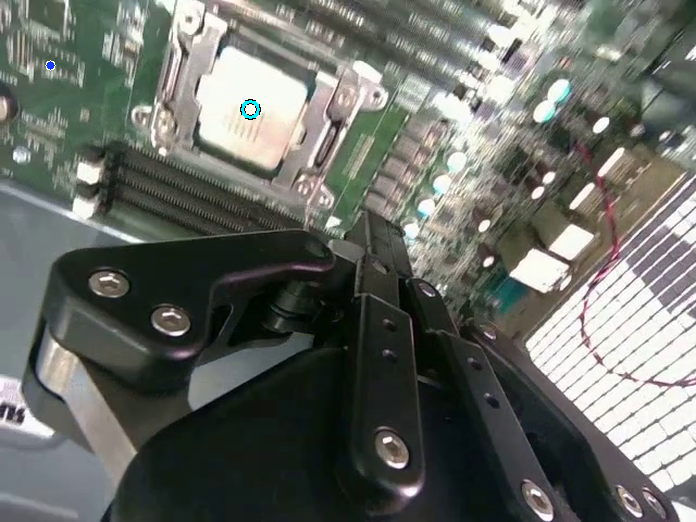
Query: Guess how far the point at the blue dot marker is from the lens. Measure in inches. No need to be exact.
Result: It's 8 inches away.
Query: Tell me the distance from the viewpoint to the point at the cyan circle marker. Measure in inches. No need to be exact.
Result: 7 inches or so.
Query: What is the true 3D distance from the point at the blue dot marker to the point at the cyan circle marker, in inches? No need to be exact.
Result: Roughly 4 inches.
